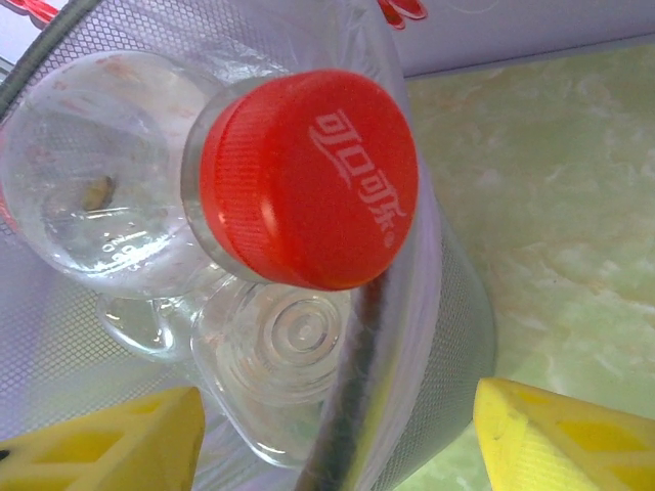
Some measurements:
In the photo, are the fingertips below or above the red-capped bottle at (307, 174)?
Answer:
The fingertips appear below the red-capped bottle at (307, 174) in the photo.
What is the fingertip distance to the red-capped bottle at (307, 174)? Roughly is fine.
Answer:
I estimate 6 cm.
